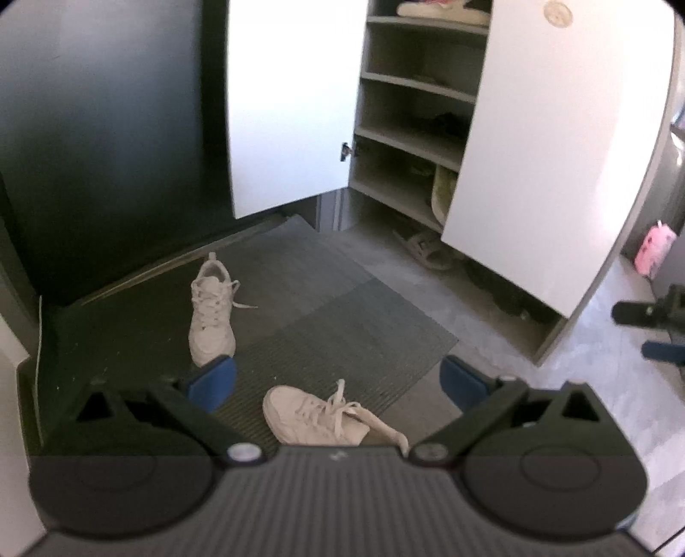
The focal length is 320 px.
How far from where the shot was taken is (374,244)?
1.05 metres

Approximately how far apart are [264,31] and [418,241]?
0.76 m

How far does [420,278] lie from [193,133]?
78.6 centimetres

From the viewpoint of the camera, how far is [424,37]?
2.532 ft

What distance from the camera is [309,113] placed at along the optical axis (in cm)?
73.4

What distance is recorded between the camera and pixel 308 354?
698 millimetres

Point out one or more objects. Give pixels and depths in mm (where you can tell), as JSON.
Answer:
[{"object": "shoe cabinet", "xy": [411, 142], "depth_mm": 794}, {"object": "pink bag", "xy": [653, 253]}, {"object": "grey doormat", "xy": [343, 317], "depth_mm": 793}]

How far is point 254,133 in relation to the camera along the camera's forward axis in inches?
26.55

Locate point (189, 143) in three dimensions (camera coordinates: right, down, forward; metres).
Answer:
(-0.416, -0.397, 0.749)

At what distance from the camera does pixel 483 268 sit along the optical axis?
93.4cm

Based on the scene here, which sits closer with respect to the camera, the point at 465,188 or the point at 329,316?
the point at 465,188

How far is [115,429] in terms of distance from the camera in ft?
0.20

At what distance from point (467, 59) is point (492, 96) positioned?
421mm

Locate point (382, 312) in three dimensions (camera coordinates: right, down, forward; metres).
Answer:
(0.110, 0.066, 0.815)

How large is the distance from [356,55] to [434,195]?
44.6 cm

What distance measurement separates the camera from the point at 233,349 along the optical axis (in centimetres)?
66.1

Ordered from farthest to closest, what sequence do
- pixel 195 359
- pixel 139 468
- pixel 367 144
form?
pixel 367 144
pixel 195 359
pixel 139 468
